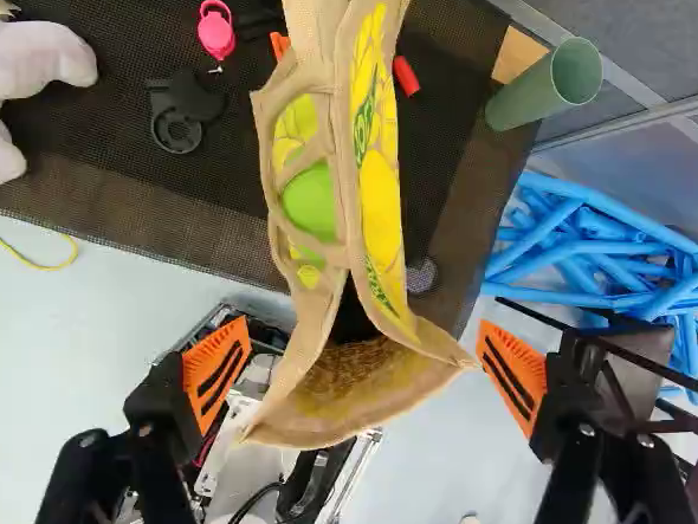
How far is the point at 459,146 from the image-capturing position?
52.1cm

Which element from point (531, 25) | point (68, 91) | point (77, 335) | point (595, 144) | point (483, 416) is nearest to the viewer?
point (68, 91)

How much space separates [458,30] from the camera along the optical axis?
0.489 metres

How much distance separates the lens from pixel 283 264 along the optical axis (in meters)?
0.448

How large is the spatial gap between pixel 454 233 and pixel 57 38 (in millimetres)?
661

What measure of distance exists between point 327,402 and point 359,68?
32.8cm

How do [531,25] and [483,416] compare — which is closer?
[531,25]

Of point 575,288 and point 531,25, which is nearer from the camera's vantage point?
point 531,25

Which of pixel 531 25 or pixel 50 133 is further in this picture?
pixel 531 25

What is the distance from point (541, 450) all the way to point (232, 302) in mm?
1178

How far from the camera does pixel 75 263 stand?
3.479 ft

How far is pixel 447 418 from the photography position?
136.3 cm

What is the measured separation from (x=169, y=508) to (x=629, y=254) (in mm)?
1786

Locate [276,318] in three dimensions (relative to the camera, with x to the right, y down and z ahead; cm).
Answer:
(-29.9, 23.5, 118.0)

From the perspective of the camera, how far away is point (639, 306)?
3.751 feet

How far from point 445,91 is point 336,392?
526mm

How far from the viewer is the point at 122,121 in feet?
1.470

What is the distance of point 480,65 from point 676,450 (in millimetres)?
2574

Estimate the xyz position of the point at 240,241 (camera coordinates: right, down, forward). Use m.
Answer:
(-0.187, -0.035, 0.501)

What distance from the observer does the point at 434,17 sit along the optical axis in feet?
1.576

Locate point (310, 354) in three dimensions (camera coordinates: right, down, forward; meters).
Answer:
(-0.033, 0.080, 0.245)

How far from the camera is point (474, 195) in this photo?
1.774 feet

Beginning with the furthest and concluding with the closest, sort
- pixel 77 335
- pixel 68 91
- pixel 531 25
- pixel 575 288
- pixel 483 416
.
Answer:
pixel 483 416, pixel 575 288, pixel 77 335, pixel 531 25, pixel 68 91
